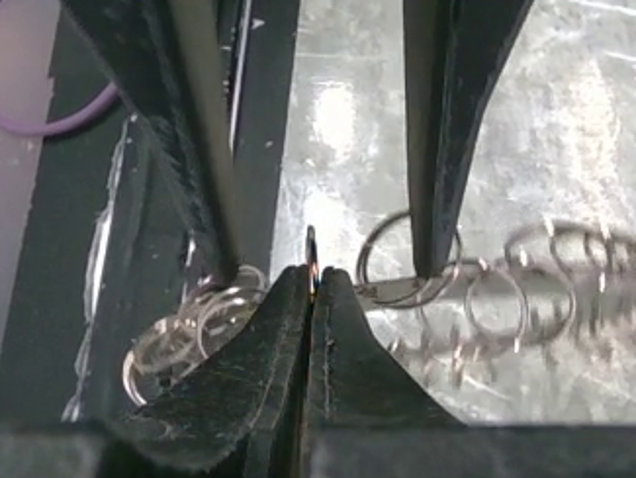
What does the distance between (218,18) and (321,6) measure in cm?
7.0

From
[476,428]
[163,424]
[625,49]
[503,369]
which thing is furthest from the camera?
[625,49]

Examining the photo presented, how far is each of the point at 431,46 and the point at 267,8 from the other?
396 mm

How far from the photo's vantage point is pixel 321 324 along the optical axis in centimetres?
11.3

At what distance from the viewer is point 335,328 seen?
0.110m

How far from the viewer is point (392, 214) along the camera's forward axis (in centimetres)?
43.3

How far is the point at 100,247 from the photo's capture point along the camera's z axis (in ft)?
1.514

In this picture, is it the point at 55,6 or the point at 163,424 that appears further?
the point at 55,6

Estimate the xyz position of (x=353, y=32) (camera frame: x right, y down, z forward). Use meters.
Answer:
(0.022, -0.129, 0.472)

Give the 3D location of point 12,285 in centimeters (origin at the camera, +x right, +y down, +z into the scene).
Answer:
(-18.2, 2.7, 46.7)

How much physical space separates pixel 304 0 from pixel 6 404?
0.300 m

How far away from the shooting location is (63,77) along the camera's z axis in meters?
0.500

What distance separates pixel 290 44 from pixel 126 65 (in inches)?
14.97

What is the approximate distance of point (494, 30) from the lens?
11.2 centimetres

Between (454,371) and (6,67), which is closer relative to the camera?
(454,371)

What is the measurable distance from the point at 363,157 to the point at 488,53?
0.333 meters

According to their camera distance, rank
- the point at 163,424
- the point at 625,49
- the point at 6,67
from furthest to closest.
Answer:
the point at 6,67
the point at 625,49
the point at 163,424

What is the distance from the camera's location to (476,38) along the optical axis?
0.370 feet

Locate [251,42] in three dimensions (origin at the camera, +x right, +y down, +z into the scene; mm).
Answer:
(-42, -126, 487)

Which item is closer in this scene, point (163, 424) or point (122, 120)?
point (163, 424)

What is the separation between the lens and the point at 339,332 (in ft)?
0.359

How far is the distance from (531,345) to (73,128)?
0.306 meters

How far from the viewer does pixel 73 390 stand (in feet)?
1.442
